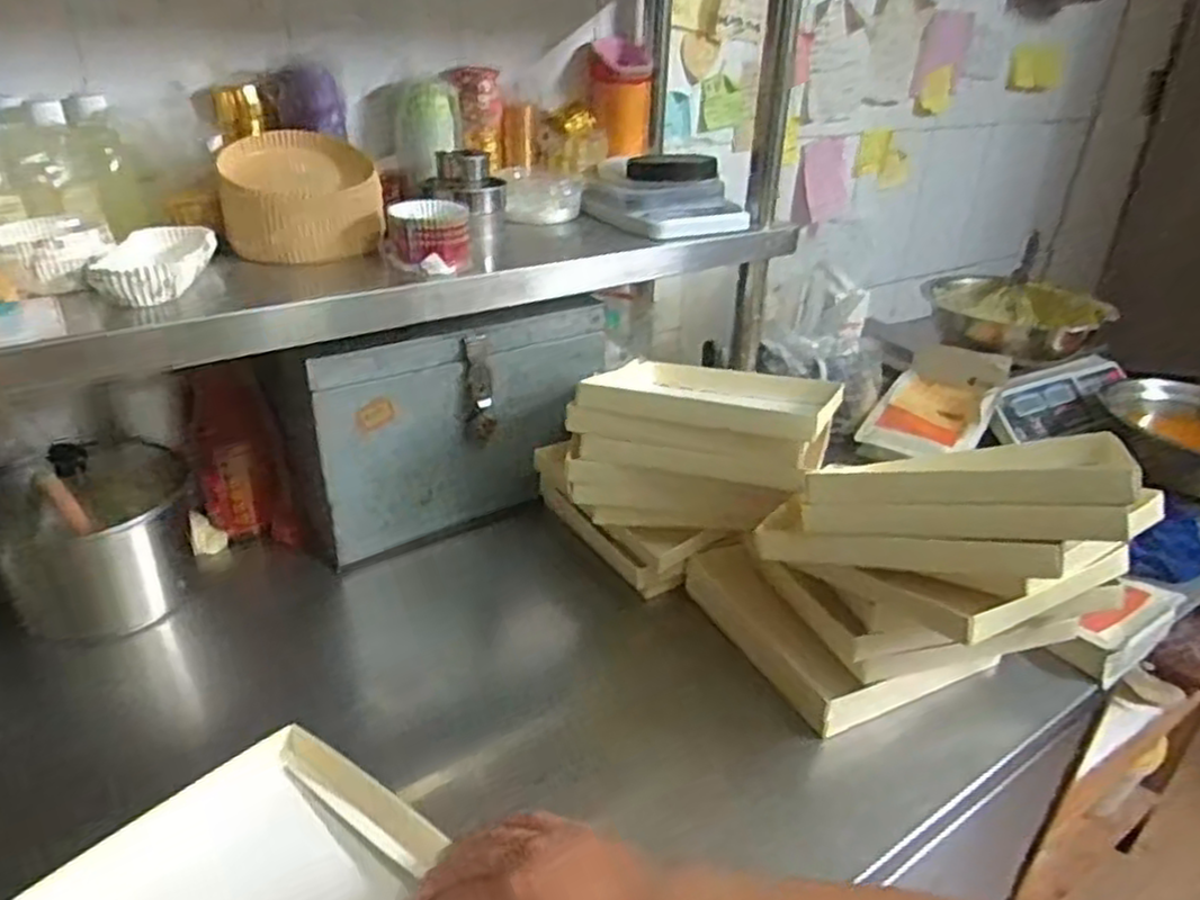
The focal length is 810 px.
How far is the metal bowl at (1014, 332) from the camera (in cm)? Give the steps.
Opposite edges: (922, 289), (1119, 315)
True size ≈ 30.8 cm
Size in pixels = √((1119 - 922)² + (315 - 289)²) = 199 px
Depth = focal length × true size / size in pixels = 810 × 30.8 / 199 = 125.4 cm
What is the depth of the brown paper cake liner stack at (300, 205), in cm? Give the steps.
Opposite edges: (218, 195), (382, 195)
True size ≈ 16.5 cm
Size in pixels = 382 - 218 = 164 px
Depth = focal length × true size / size in pixels = 810 × 16.5 / 164 = 81.5 cm
